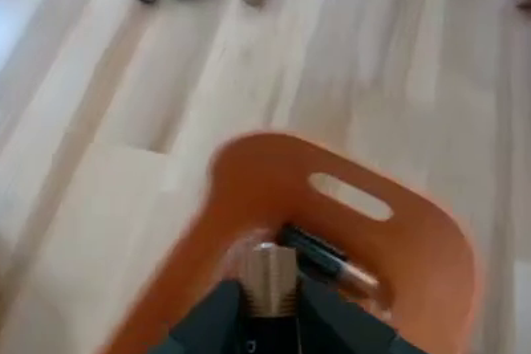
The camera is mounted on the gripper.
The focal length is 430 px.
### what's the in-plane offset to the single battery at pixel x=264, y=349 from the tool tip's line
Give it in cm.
Left by 0.4 cm / down by 0.1 cm.

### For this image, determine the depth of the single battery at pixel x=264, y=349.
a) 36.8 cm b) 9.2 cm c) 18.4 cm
b)

